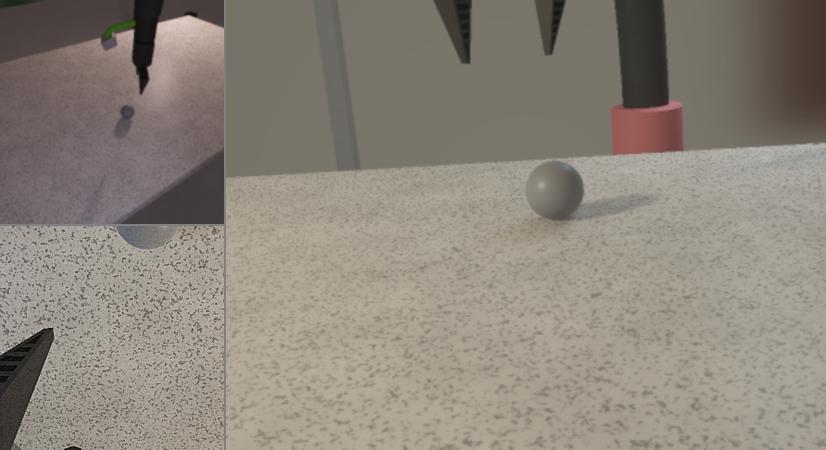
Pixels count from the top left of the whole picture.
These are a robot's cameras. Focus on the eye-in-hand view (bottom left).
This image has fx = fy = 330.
For this photo, is the spot at pixel (67, 423) or the spot at pixel (215, 244) closer to the camera? Format: JSON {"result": "spot at pixel (215, 244)"}
How far away does the spot at pixel (70, 282) sit from the point where this was shot in centimeters? Format: JSON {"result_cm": 25.3}
please estimate depth for the spot at pixel (133, 313)
[centimeters] Format: JSON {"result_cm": 26.4}
Could you estimate how far the spot at pixel (180, 293) is from the camera in centimeters? Format: JSON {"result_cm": 24.9}
